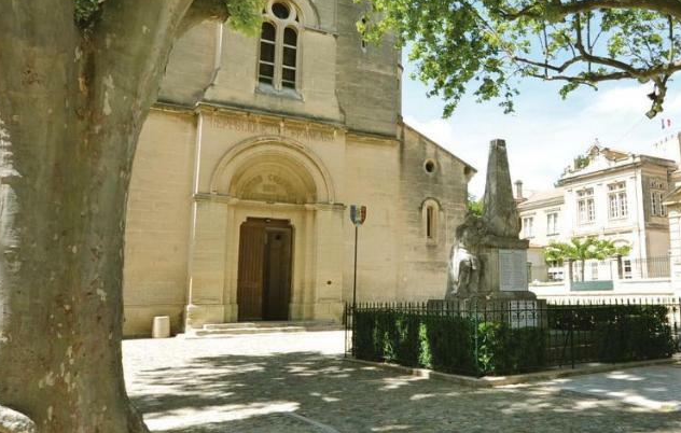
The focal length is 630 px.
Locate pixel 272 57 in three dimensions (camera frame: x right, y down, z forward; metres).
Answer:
(-2.21, -5.48, 22.14)

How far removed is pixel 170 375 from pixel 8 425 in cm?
666

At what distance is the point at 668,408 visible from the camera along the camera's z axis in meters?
7.30

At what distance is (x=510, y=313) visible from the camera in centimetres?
1090

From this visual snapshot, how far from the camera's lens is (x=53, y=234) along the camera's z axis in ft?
17.6

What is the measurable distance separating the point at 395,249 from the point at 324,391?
13405 mm

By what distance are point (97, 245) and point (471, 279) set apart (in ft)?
27.9

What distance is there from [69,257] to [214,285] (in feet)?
48.3

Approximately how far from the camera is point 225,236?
20.4 metres

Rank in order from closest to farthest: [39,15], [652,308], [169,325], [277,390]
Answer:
[39,15] → [277,390] → [652,308] → [169,325]

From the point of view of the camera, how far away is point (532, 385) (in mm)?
9395

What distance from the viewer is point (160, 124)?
65.8 ft

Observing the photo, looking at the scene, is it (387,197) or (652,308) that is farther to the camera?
(387,197)

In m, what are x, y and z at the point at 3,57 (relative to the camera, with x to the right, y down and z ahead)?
(-2.44, -1.20, 5.18)

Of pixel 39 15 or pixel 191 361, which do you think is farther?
pixel 191 361

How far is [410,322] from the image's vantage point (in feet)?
37.9

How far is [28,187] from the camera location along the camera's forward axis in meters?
5.26

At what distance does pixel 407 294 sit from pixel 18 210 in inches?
727

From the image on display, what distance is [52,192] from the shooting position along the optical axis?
5352mm

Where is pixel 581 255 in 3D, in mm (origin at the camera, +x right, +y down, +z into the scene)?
(18618, 3096, 46638)

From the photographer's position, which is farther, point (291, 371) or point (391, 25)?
point (391, 25)

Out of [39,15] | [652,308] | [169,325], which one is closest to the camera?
[39,15]

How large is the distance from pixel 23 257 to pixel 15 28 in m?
1.69
